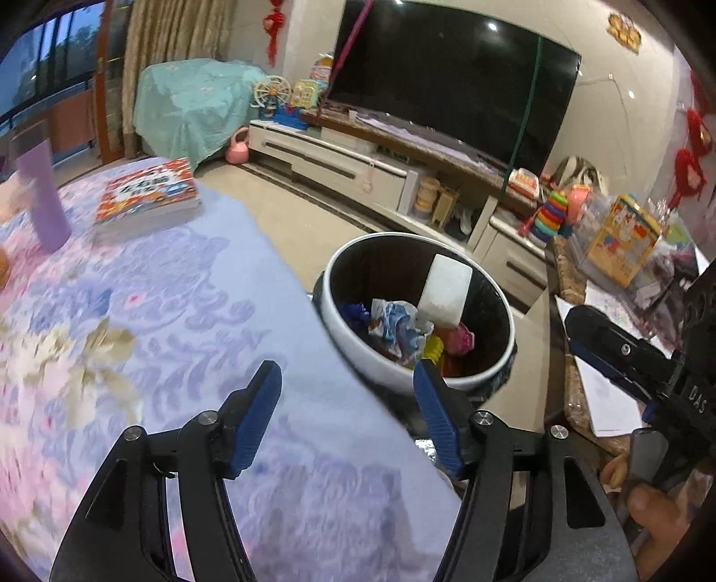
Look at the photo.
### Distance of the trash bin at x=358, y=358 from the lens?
20.7 cm

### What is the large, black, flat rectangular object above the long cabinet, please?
A television.

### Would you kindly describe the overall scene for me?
This is a lived-in living room, with a cloth-covered table in the foreground and a long cabinet along the wall. Toys and other household items are scattered around, and red decorations hang on the walls. The black jaws of a gripper are visible at the bottom of the view.

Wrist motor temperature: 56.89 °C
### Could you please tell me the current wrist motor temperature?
The wrist motor temperature is 56.89 °C.

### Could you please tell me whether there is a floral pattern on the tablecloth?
Yes, there is.

